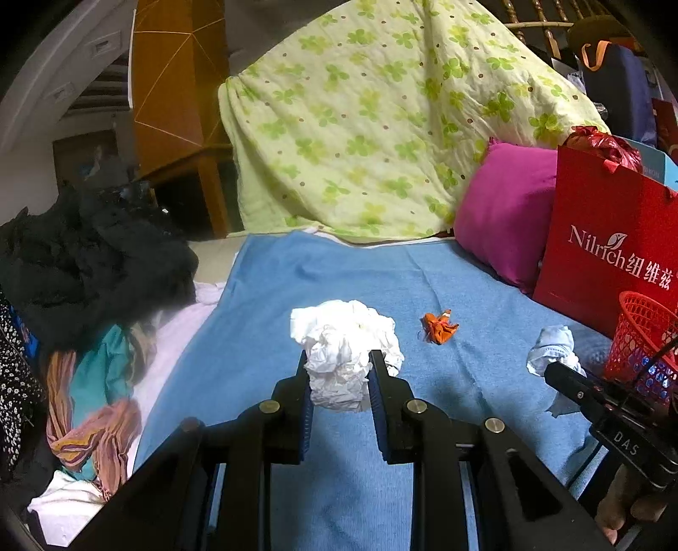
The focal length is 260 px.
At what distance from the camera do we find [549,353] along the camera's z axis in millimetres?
144

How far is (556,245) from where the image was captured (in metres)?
0.343

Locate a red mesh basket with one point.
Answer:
[644, 339]

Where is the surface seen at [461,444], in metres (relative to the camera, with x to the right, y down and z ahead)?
(0.038, 0.048, 0.062)

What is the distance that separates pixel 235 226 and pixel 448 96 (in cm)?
99.9

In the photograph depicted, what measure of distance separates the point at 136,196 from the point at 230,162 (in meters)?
0.434

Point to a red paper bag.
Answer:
(609, 237)

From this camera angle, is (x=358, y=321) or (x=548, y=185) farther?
(x=548, y=185)

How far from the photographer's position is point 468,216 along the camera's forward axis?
2.060 feet

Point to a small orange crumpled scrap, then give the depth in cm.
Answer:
(438, 326), 39.1 cm

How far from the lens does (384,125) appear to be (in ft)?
2.869

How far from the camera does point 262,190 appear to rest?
1.029 m

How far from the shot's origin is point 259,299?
24.20 inches

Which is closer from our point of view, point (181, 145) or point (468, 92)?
point (468, 92)

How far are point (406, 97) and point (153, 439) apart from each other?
1274 mm

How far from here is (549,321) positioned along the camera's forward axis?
0.370 metres

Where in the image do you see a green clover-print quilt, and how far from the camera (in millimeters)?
[373,127], 883 millimeters

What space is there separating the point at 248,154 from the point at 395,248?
2.385 feet

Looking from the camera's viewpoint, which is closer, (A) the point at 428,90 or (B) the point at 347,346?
(B) the point at 347,346

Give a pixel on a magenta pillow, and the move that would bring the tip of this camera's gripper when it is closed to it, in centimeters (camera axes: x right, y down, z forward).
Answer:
[504, 212], offset (37.9, -21.0, 34.8)

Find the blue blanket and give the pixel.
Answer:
(382, 275)

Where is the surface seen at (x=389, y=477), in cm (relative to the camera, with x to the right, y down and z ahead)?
(5.8, 20.8, 22.6)

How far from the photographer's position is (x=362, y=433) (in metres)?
0.286
